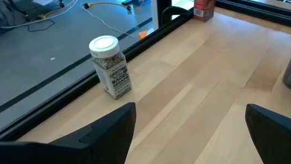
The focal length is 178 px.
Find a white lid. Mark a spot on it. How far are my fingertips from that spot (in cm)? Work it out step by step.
Where the fingertips would meet: pixel (186, 111), depth: about 11.0 cm
White lid: pixel (104, 45), depth: about 26.9 cm
Ahead = object depth - fingertip depth = 26.9 - 11.0 = 15.9 cm
Right of the fingertips: about -11.1 cm
Down from the fingertips: about -7.3 cm
Straight-line distance = sqrt(ahead^2 + right^2 + down^2) = sqrt(15.9^2 + (-11.1)^2 + (-7.3)^2) = 20.7 cm
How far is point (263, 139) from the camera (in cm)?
8.7
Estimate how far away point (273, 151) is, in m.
0.08
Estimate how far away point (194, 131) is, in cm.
28.5
